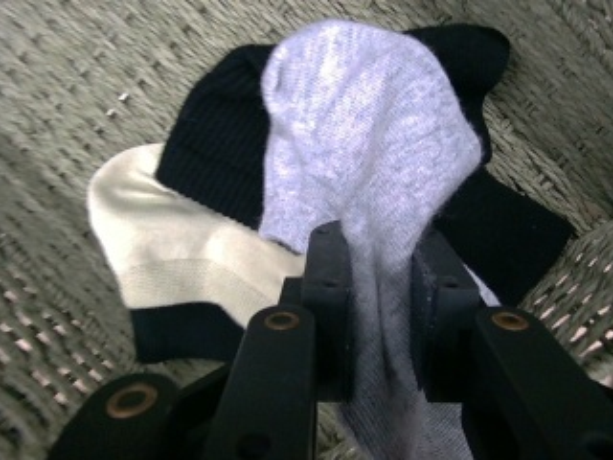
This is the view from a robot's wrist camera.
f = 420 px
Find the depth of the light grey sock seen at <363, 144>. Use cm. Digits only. 11.4
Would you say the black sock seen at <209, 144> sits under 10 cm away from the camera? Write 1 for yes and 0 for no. 0
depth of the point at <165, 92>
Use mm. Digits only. 190
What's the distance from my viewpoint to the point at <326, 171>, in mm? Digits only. 123
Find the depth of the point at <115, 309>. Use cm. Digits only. 21.2
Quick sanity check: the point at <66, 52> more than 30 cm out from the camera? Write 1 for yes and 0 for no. 0
